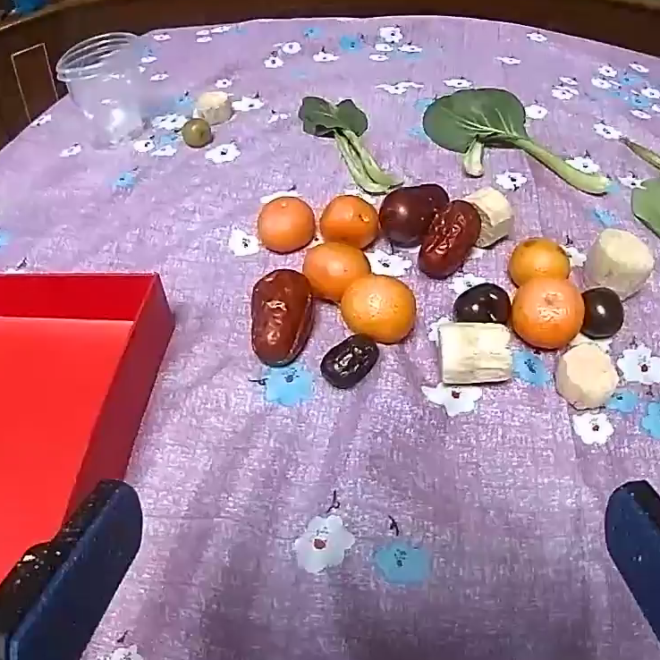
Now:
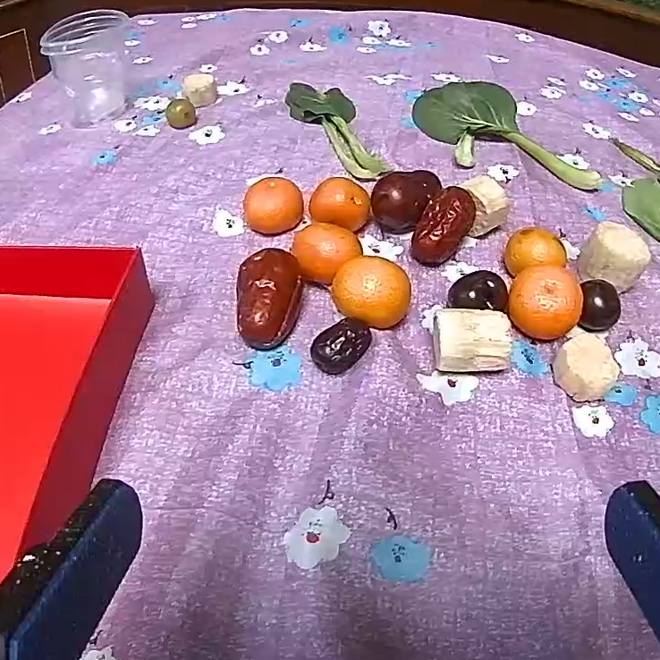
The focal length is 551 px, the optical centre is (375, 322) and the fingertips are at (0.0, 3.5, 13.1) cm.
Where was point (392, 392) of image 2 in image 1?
[396, 406]
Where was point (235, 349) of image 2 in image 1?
[250, 366]
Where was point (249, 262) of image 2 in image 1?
[262, 284]
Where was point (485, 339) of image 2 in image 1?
[485, 353]
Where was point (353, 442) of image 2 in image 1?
[358, 454]
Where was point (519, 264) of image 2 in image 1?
[522, 275]
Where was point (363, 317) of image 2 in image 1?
[370, 334]
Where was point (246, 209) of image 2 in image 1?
[260, 229]
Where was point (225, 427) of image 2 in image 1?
[241, 442]
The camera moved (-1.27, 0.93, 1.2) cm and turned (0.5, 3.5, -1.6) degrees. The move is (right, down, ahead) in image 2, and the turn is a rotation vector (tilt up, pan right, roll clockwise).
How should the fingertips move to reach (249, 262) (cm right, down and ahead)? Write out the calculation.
Match in image 1: (262, 284)
Lens distortion: small
Without the rotation = (262, 284) rotated by (-0.5, -3.5, 1.6) degrees = (228, 285)
Shift in y = 285 - 262 = 23 px
Pixels from centre = 285 - 322 = -37 px
Depth = (focal length * move down - pixels from centre * move ahead) / shift = (551 * 0.93 - (-37) * 1.2) / 23 = (512.43 - (-44.4)) / 23 = 556.83 / 23 = 24.2 cm
Right of the camera = (x - centre x) * depth / focal length = (249 - 375) * 24.2 / 551 = -5.5 cm
Down from the camera = (y - centre y) * depth / focal length = (262 - 322) * 24.2 / 551 = -2.6 cm
Offset = (right, down, depth) - fingertips = (-5.5, -2.6, 24.2) - (0.0, 3.5, 13.1) = (-5.5, -6.1, 11.1) cm
Would closing now pinch that exact spot? no
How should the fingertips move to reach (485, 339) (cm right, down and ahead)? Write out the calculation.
Match in image 1: (485, 353)
Lens distortion: small
Without the rotation = (485, 353) rotated by (-0.5, -3.5, 1.6) degrees = (449, 360)
Shift in x = 449 - 485 = -36 px
Pixels from centre = 449 - 375 = 74 px
Depth = (focal length * move right - pixels from centre * move ahead) / shift = (551 * (-1.27) - 74 * 1.2) / (-36) = (-699.77 - 88.8) / (-36) = -788.57 / (-36) = 21.9 cm
Right of the camera = (x - centre x) * depth / focal length = (485 - 375) * 21.9 / 551 = 4.4 cm
Down from the camera = (y - centre y) * depth / focal length = (339 - 322) * 21.9 / 551 = 0.7 cm
Offset = (right, down, depth) - fingertips = (4.4, 0.7, 21.9) - (0.0, 3.5, 13.1) = (4.4, -2.8, 8.8) cm
Would closing now pinch that exact spot? no
